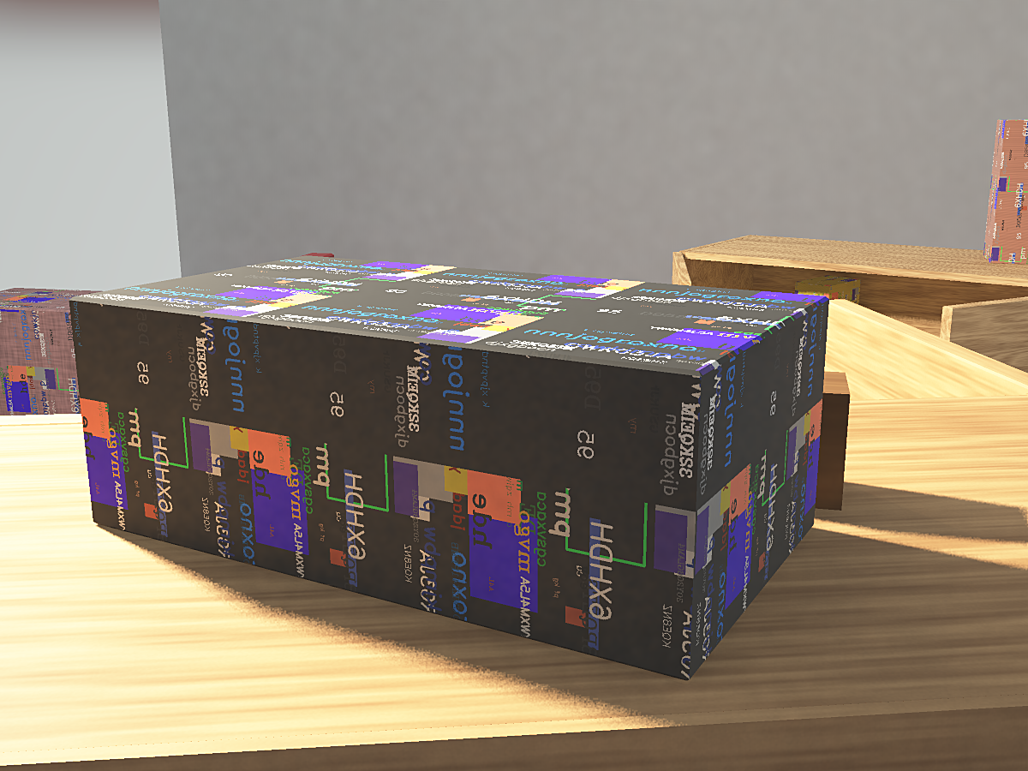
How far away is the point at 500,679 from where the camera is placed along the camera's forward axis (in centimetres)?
21.0

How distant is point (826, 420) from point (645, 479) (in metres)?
0.11

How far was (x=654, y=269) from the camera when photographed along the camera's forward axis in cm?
421.7

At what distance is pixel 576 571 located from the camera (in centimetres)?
21.5

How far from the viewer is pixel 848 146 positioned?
12.074ft

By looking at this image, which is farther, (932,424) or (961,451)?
(932,424)

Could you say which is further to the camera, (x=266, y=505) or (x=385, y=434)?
(x=266, y=505)

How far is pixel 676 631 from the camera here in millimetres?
207

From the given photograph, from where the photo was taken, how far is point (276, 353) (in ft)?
0.80

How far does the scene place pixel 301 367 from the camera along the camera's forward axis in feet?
0.79

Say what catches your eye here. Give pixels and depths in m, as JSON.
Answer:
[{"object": "box", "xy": [467, 439], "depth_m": 0.221}]

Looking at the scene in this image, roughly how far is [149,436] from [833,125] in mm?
3738

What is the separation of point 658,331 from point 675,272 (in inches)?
53.93

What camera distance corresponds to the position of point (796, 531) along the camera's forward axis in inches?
10.58

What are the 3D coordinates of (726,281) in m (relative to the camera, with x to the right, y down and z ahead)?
(0.360, -0.177, 1.826)

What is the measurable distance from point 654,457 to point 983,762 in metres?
0.08

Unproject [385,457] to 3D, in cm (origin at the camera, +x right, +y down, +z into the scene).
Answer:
(-2.8, 1.6, 23.3)

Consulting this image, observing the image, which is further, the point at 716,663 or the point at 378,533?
the point at 378,533
